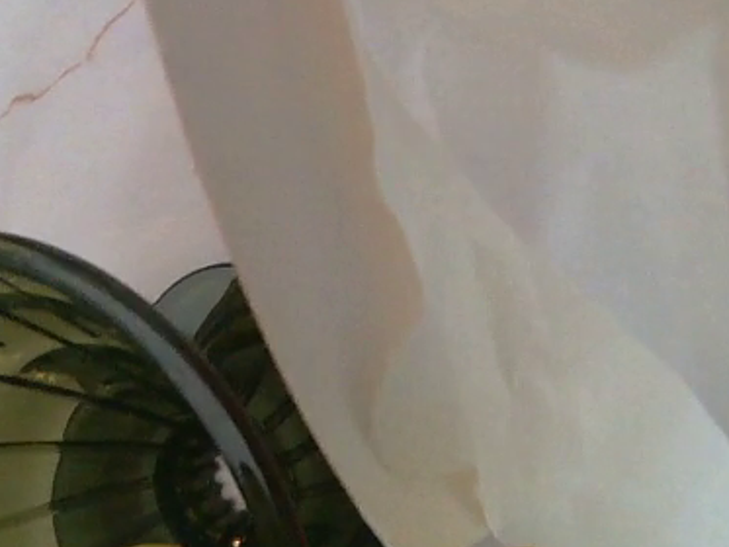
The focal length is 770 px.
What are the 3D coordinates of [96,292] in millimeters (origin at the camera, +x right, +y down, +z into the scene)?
(-32, 2, 91)

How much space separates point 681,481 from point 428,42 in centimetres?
9.9

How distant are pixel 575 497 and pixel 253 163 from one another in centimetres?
9.9

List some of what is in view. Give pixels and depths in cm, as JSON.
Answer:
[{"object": "filter", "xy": [626, 229], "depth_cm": 14.7}]

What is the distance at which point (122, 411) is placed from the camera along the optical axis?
153 mm

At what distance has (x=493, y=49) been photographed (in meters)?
0.155

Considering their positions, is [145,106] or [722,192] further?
[145,106]

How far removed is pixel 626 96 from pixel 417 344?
0.063 metres

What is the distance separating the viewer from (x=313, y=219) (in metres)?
0.170

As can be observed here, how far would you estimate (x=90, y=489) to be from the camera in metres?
0.156

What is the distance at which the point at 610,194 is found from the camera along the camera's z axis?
0.485 ft

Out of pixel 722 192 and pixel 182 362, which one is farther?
pixel 722 192

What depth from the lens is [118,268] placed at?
0.613ft

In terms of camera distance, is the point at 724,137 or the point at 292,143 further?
the point at 292,143

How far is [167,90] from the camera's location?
0.181 meters

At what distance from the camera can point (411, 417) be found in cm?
16.3

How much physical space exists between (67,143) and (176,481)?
0.291 feet

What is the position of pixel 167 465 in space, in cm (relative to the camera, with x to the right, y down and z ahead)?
(-4.4, 4.3, 16.8)
